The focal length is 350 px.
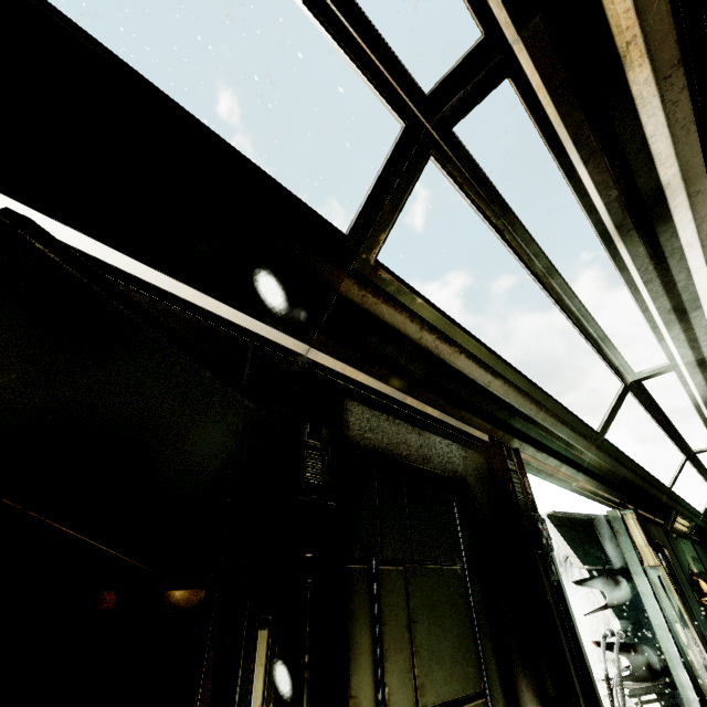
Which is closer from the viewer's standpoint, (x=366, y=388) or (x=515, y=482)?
(x=366, y=388)

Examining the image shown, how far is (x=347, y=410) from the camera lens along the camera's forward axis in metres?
1.77

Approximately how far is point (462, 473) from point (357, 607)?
1168mm

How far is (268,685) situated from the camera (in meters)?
1.02

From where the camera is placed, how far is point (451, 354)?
2207 mm

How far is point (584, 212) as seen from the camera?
2.08 meters

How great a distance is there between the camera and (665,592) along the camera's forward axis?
13.5 feet

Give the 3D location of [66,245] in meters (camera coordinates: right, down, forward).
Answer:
(-0.92, -0.35, 1.14)

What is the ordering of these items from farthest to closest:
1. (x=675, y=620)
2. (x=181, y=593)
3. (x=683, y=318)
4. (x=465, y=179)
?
(x=675, y=620), (x=683, y=318), (x=465, y=179), (x=181, y=593)

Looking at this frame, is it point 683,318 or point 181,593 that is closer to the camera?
point 181,593

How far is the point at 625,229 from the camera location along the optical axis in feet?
7.16

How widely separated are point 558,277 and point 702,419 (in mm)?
4047

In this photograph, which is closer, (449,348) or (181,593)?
(181,593)

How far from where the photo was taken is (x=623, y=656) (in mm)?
4211

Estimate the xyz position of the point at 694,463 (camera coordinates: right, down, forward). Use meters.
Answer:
(5.97, 1.93, 6.20)

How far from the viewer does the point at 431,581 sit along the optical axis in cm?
171

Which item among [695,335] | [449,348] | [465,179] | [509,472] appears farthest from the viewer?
[695,335]

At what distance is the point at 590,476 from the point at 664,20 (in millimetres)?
3951

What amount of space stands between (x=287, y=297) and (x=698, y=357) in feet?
13.4

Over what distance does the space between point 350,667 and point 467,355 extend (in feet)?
5.55

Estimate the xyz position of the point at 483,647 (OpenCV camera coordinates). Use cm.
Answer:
(65, 147, 176)

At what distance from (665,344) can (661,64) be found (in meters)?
2.56

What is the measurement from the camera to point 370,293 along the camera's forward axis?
5.83 feet
